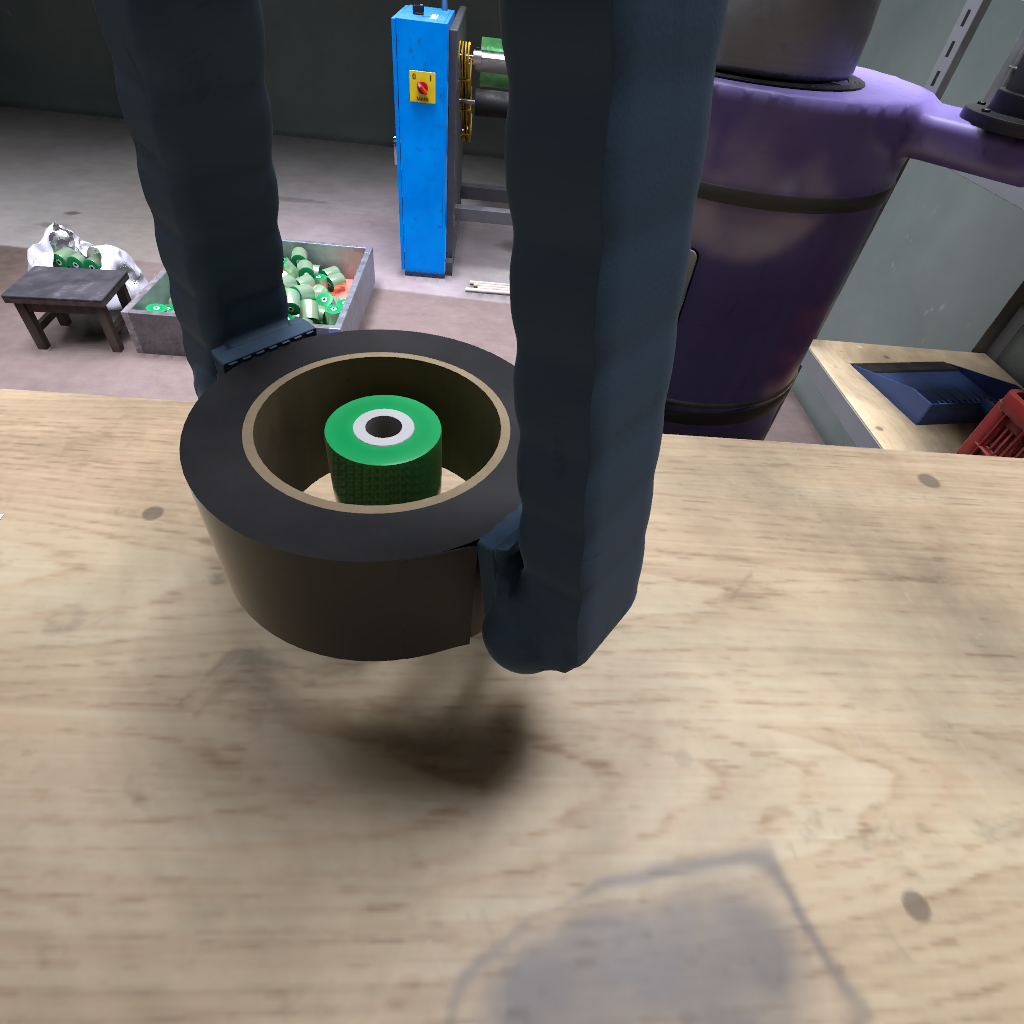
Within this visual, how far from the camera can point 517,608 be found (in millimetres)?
154

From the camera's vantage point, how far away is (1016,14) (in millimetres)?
1307

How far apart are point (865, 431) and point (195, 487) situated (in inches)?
46.73

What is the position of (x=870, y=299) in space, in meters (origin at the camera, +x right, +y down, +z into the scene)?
(1.084, -0.643, 1.741)

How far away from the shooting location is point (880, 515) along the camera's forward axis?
32.2 centimetres

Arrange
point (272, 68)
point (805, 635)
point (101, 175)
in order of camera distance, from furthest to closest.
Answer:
point (272, 68) → point (101, 175) → point (805, 635)

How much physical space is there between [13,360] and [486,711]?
90.76 inches

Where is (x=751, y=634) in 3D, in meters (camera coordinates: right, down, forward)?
(0.107, 0.055, 0.257)

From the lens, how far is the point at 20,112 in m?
3.587

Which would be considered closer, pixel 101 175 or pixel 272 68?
pixel 101 175

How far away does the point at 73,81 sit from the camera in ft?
11.664

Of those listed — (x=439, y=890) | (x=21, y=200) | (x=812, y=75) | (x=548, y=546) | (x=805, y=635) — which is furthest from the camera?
(x=21, y=200)

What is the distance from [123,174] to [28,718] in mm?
3853

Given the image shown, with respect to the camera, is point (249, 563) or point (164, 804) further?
point (164, 804)

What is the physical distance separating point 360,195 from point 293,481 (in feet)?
11.395

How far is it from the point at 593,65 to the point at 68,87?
5.154 m

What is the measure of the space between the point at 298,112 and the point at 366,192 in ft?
3.593

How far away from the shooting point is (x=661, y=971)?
0.169m

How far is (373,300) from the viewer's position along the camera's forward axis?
2.322 metres

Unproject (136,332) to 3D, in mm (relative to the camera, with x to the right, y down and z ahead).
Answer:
(-1211, -579, 1857)

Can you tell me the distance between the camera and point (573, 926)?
175 millimetres

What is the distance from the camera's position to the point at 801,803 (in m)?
0.207

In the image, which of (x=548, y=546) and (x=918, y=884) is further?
(x=918, y=884)
